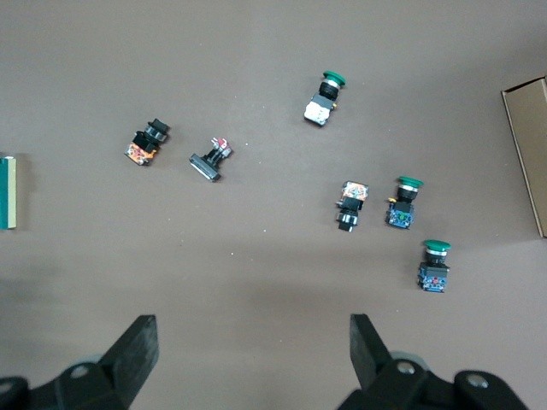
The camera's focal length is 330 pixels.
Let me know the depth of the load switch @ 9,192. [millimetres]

The camera is 551 millimetres from the load switch @ 9,192.

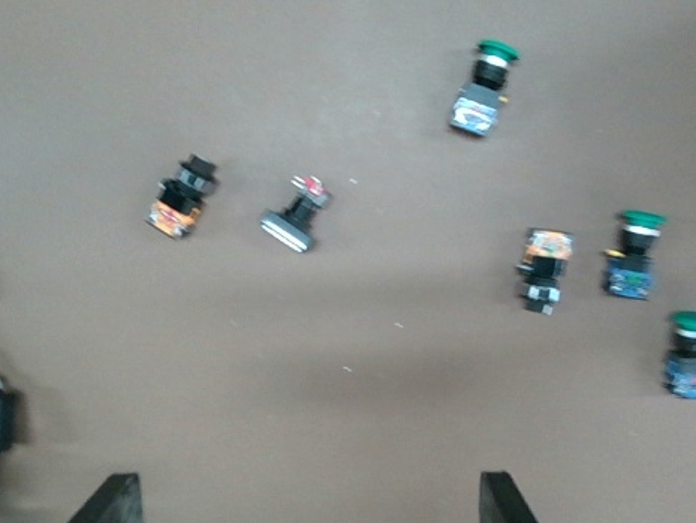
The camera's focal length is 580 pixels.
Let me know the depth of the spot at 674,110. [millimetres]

The camera is 525 millimetres from the spot at 674,110.

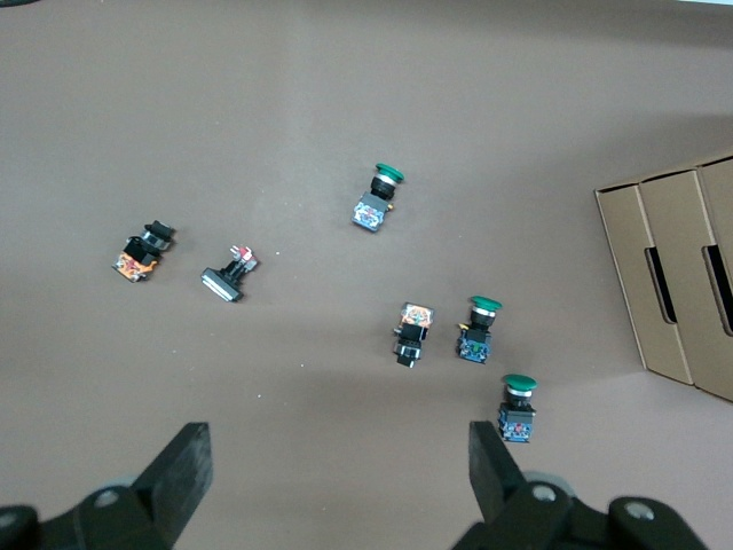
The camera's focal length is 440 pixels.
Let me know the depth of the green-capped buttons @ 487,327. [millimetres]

The camera is 543 millimetres from the green-capped buttons @ 487,327.

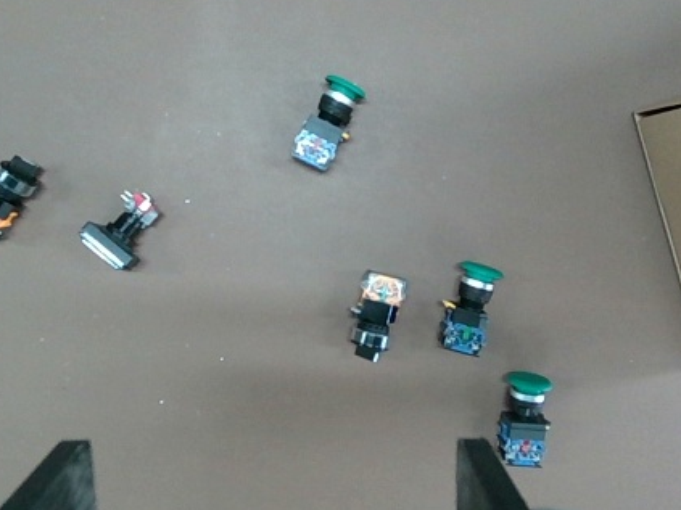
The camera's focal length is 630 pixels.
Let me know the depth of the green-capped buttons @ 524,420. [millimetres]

The camera is 555 millimetres from the green-capped buttons @ 524,420.

